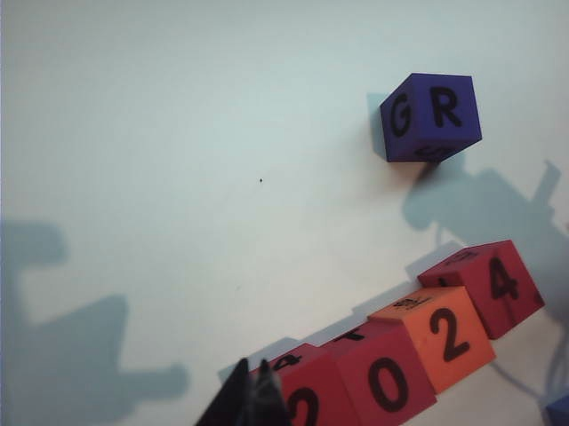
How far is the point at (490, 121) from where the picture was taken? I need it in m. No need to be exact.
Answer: Somewhere near 0.36m.
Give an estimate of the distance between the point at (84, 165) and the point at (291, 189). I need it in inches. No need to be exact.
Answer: It's about 6in.
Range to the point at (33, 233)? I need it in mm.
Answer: I'd estimate 253mm.
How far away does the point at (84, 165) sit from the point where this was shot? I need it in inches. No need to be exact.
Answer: Estimated at 11in.
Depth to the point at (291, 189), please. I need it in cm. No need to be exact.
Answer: Maybe 30cm.
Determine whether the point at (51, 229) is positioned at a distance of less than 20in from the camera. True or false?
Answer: true
